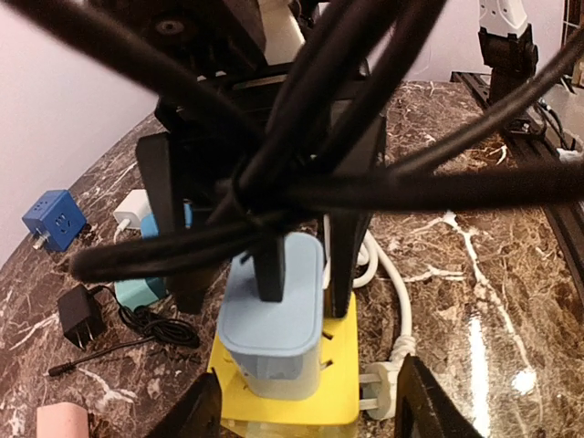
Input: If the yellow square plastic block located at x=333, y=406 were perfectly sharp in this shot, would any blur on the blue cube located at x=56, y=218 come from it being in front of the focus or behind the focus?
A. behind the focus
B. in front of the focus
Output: A
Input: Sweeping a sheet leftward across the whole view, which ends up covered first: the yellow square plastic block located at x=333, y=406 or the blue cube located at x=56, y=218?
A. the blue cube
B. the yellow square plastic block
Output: B
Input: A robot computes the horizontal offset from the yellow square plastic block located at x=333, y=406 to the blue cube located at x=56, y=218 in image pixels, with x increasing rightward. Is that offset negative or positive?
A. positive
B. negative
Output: B
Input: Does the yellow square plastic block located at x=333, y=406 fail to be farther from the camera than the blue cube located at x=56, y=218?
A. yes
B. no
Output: A
